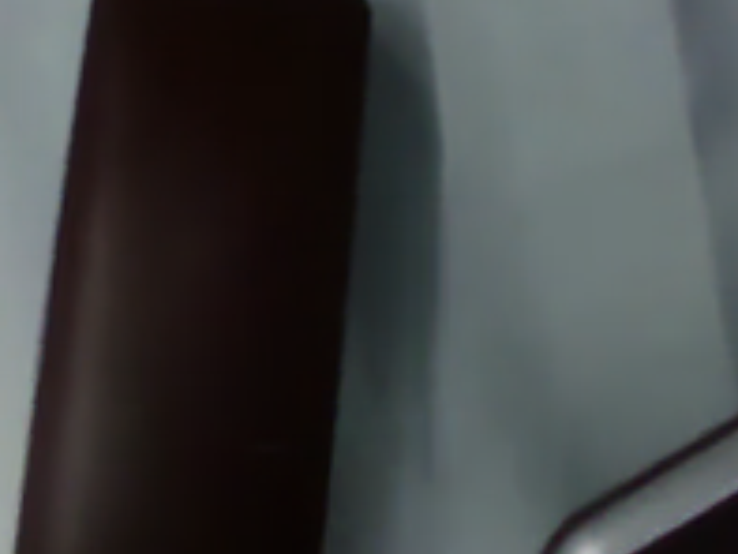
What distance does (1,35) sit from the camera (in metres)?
0.288

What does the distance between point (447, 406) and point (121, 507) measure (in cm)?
6.4

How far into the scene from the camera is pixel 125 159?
261mm

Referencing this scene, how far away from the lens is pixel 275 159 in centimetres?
26.5

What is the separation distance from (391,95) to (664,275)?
0.182ft

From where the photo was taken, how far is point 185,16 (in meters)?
0.267

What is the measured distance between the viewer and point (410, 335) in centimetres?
29.2

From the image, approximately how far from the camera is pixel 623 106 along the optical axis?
0.973 ft

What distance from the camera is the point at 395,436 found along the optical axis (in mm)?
291

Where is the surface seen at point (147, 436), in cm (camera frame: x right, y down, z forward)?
(-3.4, 2.4, 25.6)

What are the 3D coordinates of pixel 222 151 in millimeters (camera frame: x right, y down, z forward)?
(-23, -20, 264)

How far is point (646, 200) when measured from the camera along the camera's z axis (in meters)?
0.296

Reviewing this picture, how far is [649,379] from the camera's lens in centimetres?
29.5

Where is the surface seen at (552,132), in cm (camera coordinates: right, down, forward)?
(3.1, -2.5, 29.5)

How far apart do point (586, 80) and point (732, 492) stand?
2.92 inches

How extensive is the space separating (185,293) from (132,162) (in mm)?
22

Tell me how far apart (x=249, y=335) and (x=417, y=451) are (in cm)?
4.6

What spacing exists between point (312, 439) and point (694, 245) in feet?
0.259
